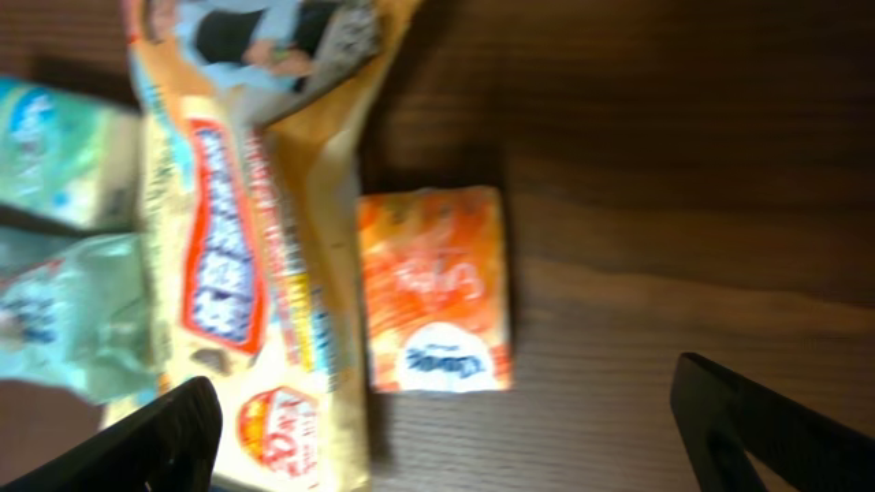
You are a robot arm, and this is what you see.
Query: From the fingertips, how would one move along the gripper's axes to arrive at the orange pack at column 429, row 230? No need to be exact.
Result: left 0 centimeters, up 1 centimeter and forward 7 centimeters
Query: Tell me the along-axis distance from the gripper's tips to the pale teal wipes pouch at column 74, row 305. No need to be exact.
Result: 7 centimeters
